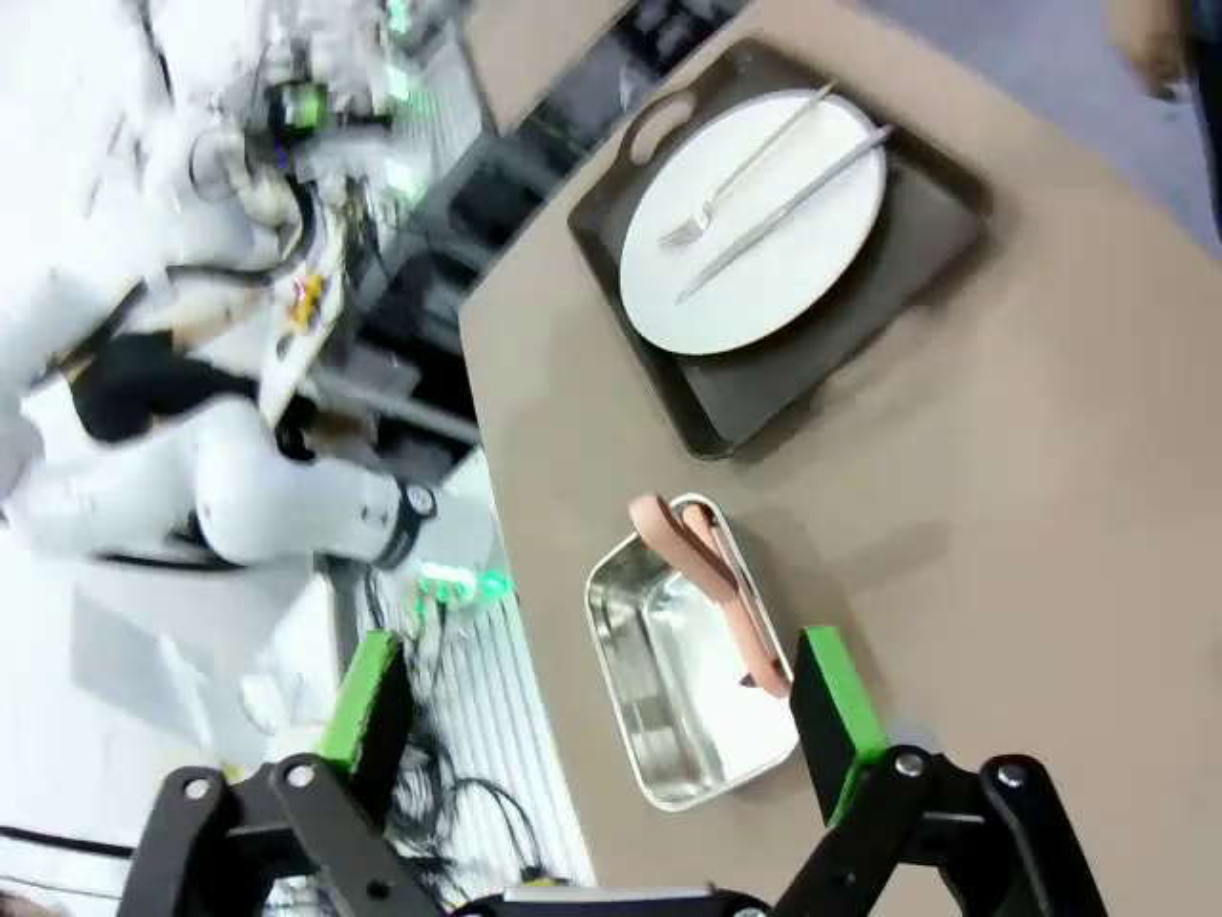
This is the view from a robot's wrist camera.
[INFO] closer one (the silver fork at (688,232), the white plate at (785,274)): The white plate.
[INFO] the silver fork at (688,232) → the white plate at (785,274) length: 135 mm.
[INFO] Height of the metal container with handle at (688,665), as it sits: 94 mm.
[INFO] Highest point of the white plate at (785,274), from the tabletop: 23 mm.
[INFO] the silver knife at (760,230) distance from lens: 526 mm.
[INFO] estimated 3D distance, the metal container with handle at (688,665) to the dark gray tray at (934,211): 366 mm.
